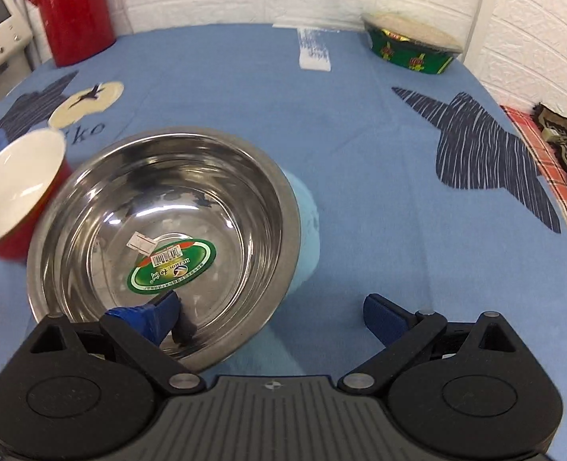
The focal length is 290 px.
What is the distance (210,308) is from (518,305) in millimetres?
203

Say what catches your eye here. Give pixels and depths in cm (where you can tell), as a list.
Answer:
- green foil-lidded tub [413,50]: 31.2 cm
- steel bowl [163,233]: 15.4 cm
- red bowl [11,197]

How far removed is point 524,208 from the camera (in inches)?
8.09

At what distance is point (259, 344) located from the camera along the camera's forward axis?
0.14 m

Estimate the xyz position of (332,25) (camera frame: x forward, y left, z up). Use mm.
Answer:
(431, -89, 361)

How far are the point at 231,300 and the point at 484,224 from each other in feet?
0.64

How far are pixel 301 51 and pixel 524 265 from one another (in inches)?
14.26

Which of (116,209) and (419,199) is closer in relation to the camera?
(116,209)

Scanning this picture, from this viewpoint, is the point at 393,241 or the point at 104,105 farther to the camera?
the point at 104,105

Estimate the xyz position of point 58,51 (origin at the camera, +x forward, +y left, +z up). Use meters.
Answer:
(0.353, 0.413, 0.327)

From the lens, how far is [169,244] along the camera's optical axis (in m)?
0.15

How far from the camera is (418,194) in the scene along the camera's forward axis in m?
0.21

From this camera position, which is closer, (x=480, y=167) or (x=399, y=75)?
(x=480, y=167)

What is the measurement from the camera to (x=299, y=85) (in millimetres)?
293

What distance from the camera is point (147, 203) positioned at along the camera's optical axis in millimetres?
156

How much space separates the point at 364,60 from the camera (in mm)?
349

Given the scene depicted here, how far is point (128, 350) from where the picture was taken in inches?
2.52

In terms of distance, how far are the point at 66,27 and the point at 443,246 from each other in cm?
62.6
